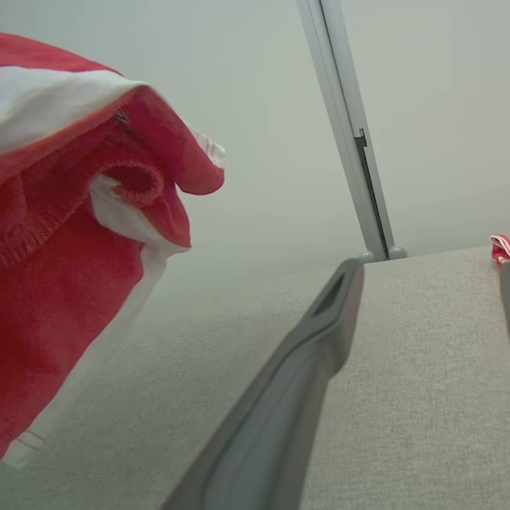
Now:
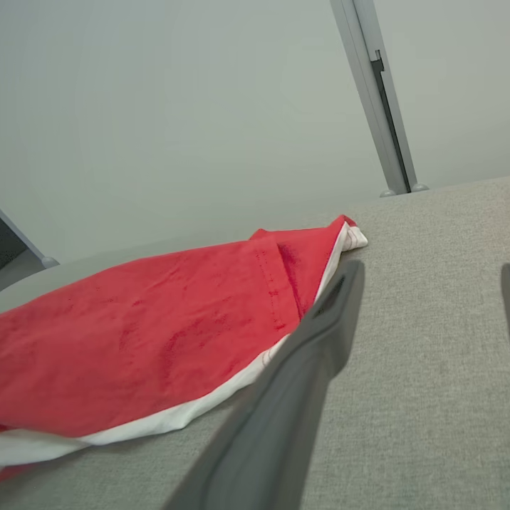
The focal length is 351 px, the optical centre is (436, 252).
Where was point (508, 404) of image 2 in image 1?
[464, 477]
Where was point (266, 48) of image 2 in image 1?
[258, 123]
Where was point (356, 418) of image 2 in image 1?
[326, 491]
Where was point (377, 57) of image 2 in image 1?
[360, 134]
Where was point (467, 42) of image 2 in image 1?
[442, 125]
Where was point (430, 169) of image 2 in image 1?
[407, 233]
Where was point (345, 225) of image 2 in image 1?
hidden
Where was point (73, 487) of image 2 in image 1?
out of view
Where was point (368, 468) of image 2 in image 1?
out of view
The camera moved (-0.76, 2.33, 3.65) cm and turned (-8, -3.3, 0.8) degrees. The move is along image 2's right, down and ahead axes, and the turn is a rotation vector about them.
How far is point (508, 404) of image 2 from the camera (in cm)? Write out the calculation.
Match in image 1: (464, 477)
Lens distortion: small
Without the rotation = (464, 477) rotated by (8, 3.3, -0.8) degrees = (484, 414)
Parallax in x = 484 - 508 = -24 px
Pixels from centre = 484 - 436 = 48 px
Depth = (focal length * move right - pixels from centre * move ahead) / parallax = (351 * (-0.76) - 48 * 3.65) / (-24) = (-266.76 - 175.2) / (-24) = -441.96 / (-24) = 18.4 cm
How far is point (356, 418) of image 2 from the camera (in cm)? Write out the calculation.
Match in image 1: (326, 491)
Lens distortion: too large to triangulate
Depth: about 19.6 cm
